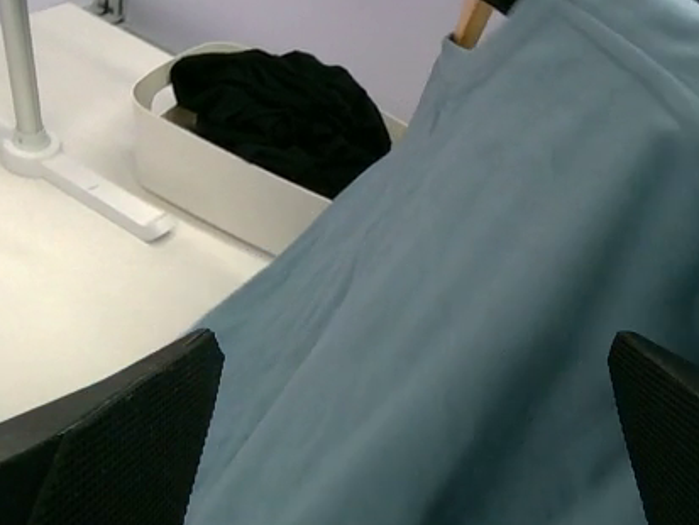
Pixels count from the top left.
**Question:** How far off is the point at (181, 507) from whoever took this picture (m)? Tell me briefly.
**Answer:** About 0.129 metres.

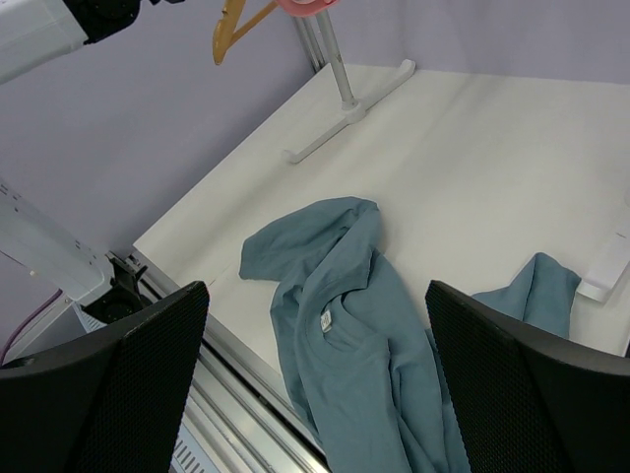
**Question:** How far off is the point at (344, 19) from whoever took this picture (m)? Tell me briefly.
**Answer:** About 0.911 metres.

